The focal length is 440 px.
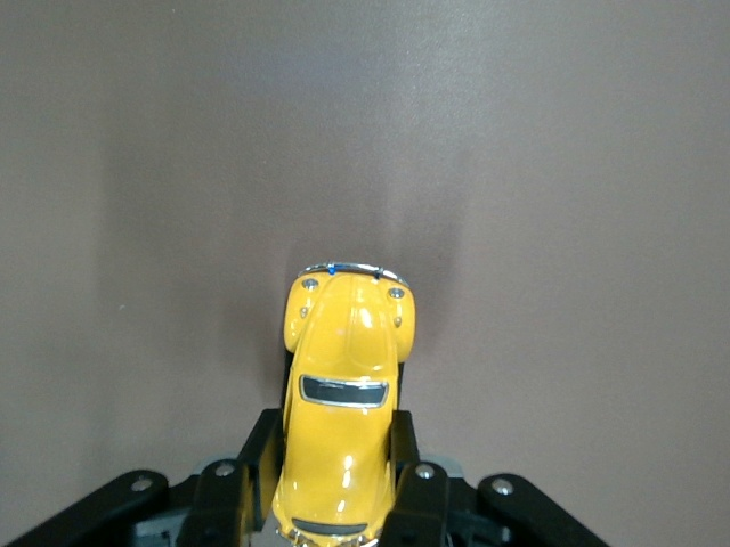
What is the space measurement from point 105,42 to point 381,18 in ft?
0.326

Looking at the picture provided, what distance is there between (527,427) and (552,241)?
7.7cm

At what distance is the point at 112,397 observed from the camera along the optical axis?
168 mm

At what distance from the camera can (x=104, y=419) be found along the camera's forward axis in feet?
0.553

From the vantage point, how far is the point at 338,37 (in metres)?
0.162

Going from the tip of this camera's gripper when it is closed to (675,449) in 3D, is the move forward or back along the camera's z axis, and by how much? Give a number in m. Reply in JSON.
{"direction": "forward", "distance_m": 0.023}

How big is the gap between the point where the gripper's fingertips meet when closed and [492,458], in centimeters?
6.6

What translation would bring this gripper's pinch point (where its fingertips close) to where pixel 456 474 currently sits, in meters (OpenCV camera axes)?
(0.047, 0.020, 0.013)

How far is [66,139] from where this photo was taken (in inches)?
6.21

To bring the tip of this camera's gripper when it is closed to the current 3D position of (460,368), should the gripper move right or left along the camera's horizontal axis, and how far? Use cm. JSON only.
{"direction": "right", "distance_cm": 4.8}

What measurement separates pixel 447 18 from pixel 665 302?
14.3cm

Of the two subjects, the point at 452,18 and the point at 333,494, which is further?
the point at 452,18

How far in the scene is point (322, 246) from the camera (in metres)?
0.170

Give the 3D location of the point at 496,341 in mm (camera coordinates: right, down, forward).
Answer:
(52, 27, 177)

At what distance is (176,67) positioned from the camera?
15.9cm

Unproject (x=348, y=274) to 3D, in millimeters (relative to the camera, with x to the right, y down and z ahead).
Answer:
(-7, 0, 150)

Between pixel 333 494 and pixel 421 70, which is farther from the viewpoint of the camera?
pixel 421 70

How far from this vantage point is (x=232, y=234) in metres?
0.167

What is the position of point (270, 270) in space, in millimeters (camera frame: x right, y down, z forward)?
(-37, -2, 169)

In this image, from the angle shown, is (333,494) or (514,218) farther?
(514,218)

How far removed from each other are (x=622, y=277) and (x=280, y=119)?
0.490ft

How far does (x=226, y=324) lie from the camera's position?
6.67 inches

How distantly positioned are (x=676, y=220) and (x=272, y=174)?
0.163m

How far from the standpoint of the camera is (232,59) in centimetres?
16.0

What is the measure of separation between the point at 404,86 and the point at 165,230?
0.344ft
